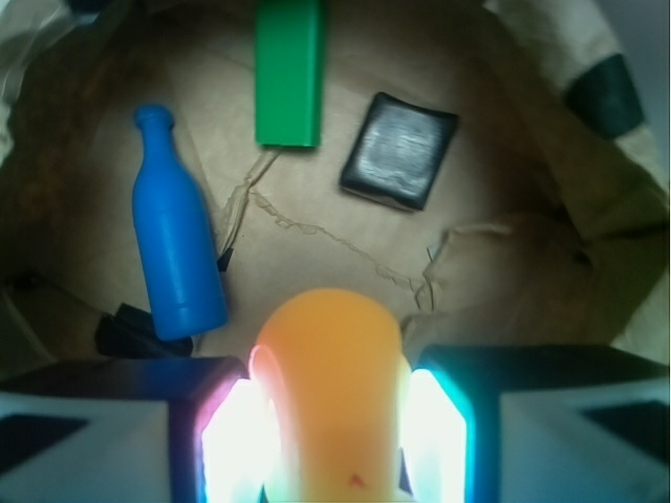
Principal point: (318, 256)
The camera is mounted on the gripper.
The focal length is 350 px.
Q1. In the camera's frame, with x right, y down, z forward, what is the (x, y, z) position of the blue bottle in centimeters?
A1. [-6.4, -0.9, 15.1]

